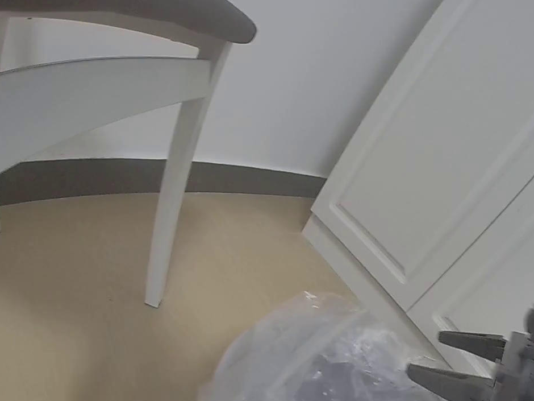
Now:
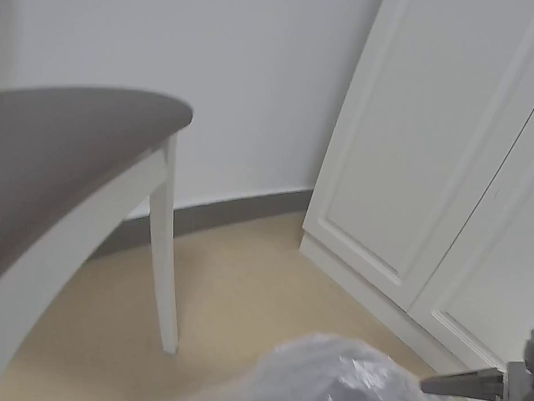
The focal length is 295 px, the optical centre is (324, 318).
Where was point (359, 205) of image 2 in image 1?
[376, 196]
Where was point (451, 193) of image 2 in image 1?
[474, 199]
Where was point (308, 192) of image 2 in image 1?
[321, 179]
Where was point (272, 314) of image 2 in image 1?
[267, 289]
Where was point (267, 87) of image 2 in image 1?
[306, 62]
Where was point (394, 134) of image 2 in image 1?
[427, 132]
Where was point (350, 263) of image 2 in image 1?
[354, 253]
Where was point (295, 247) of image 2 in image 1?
[297, 229]
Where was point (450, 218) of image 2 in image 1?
[469, 224]
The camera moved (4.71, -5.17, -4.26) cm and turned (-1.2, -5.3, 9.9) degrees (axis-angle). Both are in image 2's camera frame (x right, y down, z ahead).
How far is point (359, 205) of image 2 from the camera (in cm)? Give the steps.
Match in image 1: (376, 196)
Lens distortion: too large to triangulate
Depth by eye ≈ 70.6 cm
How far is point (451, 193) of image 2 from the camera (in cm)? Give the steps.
Match in image 1: (474, 199)
Lens distortion: too large to triangulate
Depth by eye ≈ 54.5 cm
